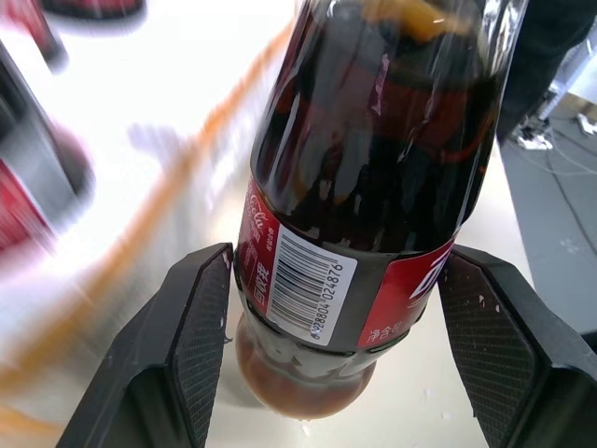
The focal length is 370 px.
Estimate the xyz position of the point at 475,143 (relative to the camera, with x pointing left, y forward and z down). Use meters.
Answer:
(-0.032, 0.066, -0.015)

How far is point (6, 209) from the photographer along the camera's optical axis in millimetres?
92

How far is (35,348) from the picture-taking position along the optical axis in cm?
8.6

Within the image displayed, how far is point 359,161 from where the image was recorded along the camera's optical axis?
2.54 inches

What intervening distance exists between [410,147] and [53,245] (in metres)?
0.09

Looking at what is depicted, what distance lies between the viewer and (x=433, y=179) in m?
0.07

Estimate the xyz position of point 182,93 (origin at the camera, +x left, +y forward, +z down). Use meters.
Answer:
(0.049, 0.153, -0.055)

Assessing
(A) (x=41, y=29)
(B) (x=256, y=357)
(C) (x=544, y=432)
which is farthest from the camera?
(A) (x=41, y=29)

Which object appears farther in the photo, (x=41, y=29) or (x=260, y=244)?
(x=41, y=29)

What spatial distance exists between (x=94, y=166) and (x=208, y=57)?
9.3cm

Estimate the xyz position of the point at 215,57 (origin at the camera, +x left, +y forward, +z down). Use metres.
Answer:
(0.041, 0.178, -0.082)

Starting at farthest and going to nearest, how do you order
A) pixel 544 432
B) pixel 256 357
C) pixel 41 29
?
pixel 41 29 > pixel 256 357 > pixel 544 432

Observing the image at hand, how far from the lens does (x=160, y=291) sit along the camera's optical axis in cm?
7.5

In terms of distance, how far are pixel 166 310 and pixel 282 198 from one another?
1.19 inches

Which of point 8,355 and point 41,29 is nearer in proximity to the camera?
point 8,355

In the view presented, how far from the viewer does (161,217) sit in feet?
0.42

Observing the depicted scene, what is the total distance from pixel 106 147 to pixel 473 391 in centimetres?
12.4

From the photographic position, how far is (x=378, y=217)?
0.07 metres

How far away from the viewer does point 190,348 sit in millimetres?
66

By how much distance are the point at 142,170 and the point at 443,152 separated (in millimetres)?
93

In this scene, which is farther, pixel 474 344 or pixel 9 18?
pixel 9 18

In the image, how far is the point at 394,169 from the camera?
65 millimetres

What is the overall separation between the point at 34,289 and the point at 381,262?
0.271 feet
